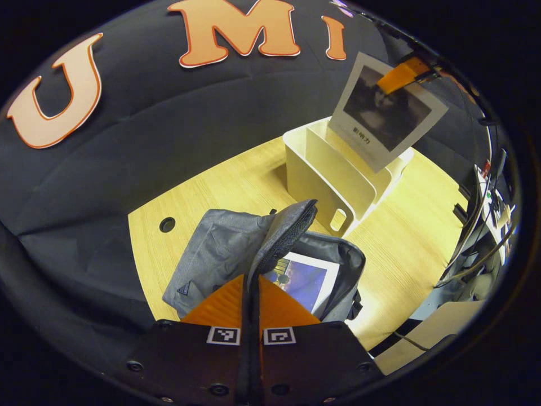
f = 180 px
* **direct distance the point at <220, 104>–the point at <300, 310> (centimeters):** 53.5
* **direct distance the point at <162, 185>–the point at <397, 214> (centimeters):** 76.1
* **direct distance the point at <157, 231>–the point at <154, 303> (centimeters):** 25.0
